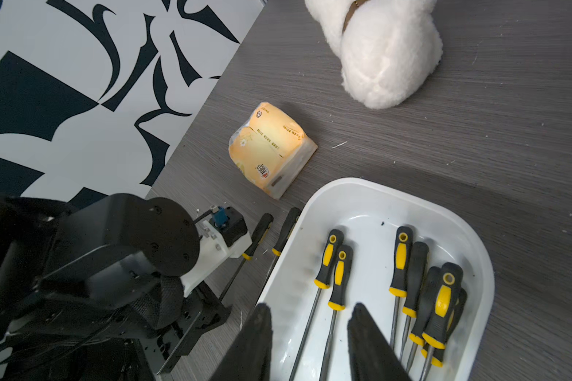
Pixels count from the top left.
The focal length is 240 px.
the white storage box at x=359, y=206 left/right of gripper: right
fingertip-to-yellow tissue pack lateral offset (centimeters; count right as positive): -6.3
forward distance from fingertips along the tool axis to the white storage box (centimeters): 16.4
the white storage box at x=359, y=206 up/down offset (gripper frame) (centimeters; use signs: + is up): -6.2
